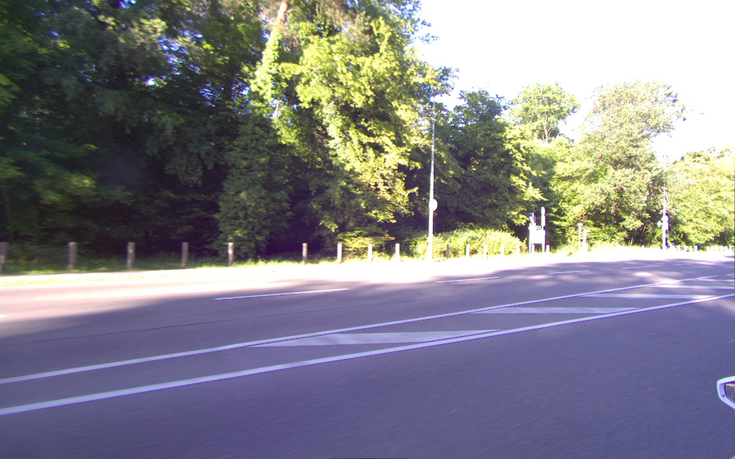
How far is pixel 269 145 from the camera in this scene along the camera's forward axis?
17.6 metres

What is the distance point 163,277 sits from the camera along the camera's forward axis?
980cm

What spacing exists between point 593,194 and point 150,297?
35.5 meters

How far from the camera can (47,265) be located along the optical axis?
12.7 m

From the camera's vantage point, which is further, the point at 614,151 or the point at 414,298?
the point at 614,151

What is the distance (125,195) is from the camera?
17001 mm

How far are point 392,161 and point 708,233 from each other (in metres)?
50.2

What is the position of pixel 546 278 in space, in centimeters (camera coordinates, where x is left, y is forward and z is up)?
(-567, 1210, -143)

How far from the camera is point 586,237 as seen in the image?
129 ft

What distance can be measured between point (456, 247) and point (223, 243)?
14.1 meters

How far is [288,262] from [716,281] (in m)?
15.7

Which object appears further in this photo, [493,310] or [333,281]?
[333,281]

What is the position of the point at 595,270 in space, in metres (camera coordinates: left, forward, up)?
(-9.04, 15.14, -1.48)

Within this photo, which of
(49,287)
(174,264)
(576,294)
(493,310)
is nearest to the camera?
(493,310)

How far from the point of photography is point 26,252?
1221 centimetres

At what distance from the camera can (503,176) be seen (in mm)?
30228

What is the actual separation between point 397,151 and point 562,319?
14.0 metres

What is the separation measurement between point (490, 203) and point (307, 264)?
2197 centimetres

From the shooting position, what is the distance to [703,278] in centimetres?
1368

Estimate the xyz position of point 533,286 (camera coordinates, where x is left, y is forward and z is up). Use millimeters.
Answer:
(-4505, 10418, -1442)

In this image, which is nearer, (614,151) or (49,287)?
(49,287)

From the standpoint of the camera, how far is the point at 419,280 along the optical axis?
427 inches

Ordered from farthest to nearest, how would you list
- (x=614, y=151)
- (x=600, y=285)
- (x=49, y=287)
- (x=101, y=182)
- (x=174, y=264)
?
1. (x=614, y=151)
2. (x=101, y=182)
3. (x=174, y=264)
4. (x=600, y=285)
5. (x=49, y=287)
